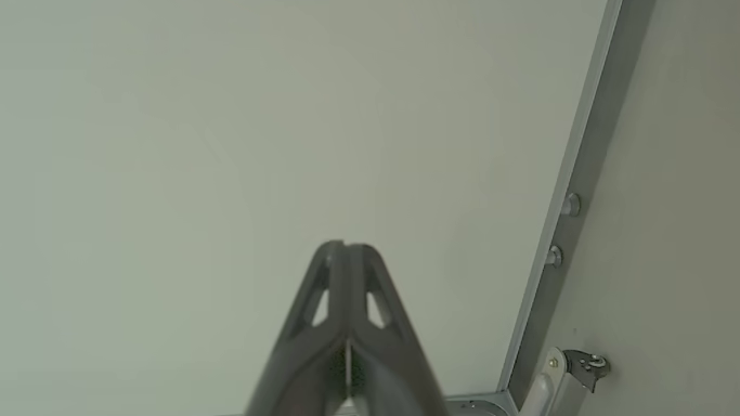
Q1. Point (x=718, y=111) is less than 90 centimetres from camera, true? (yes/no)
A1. yes

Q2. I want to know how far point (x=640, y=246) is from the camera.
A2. ~74.8 centimetres

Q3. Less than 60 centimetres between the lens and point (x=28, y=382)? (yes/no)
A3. no

